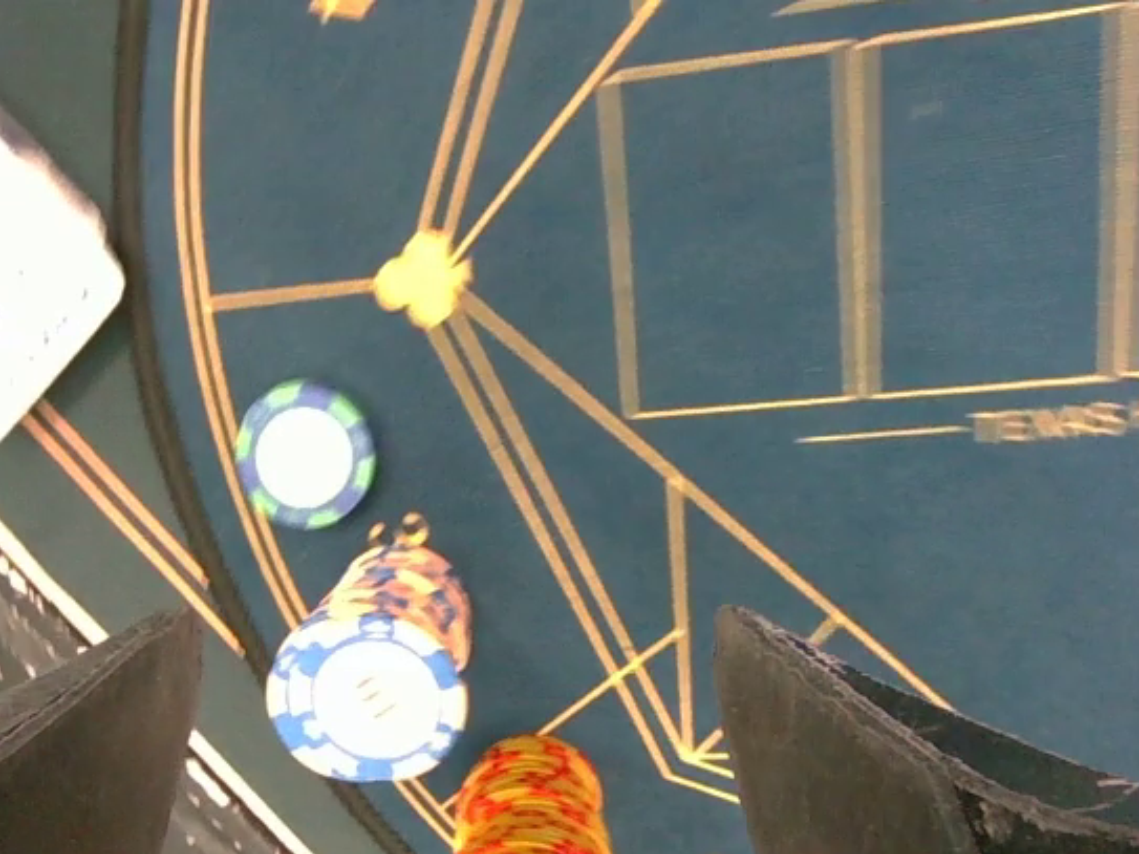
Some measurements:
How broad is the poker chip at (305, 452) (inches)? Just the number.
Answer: 1.6
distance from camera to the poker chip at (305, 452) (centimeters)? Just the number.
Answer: 25.7
